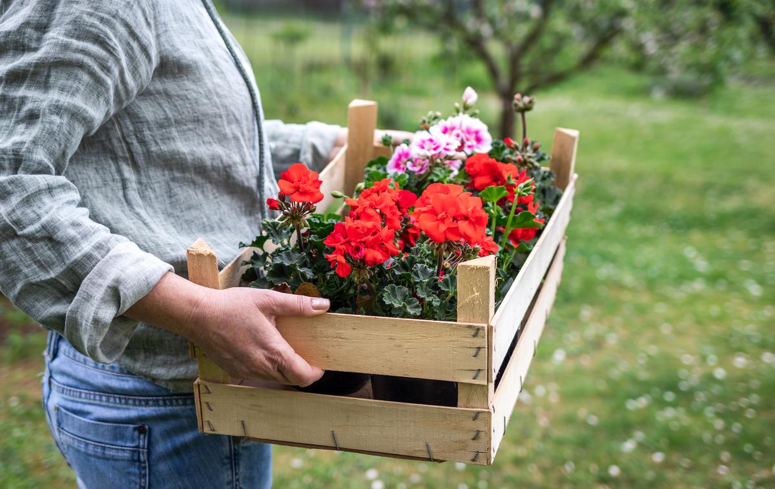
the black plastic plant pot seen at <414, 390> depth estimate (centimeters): 115.3
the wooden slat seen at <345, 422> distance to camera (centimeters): 112.4
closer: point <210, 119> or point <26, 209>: point <26, 209>
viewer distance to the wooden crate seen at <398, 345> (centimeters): 107.2
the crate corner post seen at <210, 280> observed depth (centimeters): 107.9
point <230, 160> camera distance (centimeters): 120.2
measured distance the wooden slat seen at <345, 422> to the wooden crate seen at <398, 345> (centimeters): 11.4
